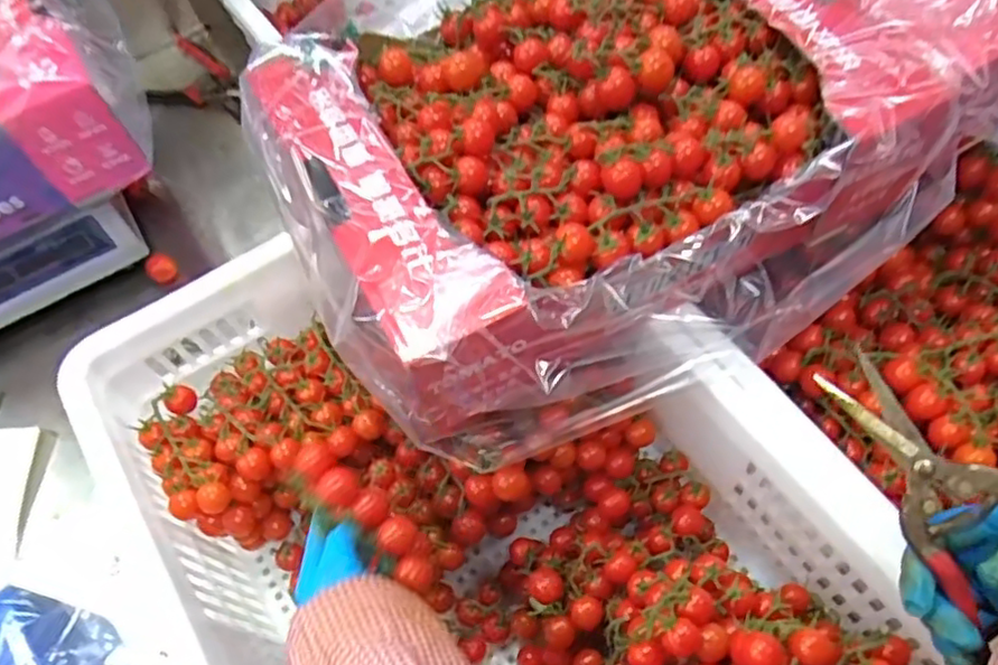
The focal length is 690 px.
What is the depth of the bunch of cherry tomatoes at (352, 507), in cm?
48.0
